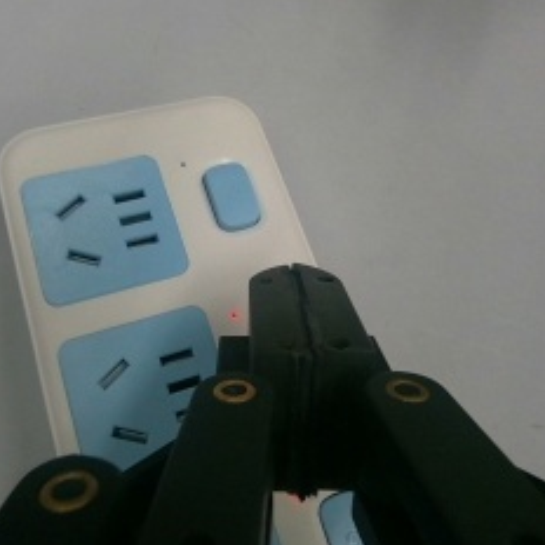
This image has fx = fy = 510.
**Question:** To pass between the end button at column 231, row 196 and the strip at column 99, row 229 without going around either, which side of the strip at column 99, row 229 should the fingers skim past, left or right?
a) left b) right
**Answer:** b

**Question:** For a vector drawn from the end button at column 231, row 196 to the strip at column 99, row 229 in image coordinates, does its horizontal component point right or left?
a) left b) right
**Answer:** a

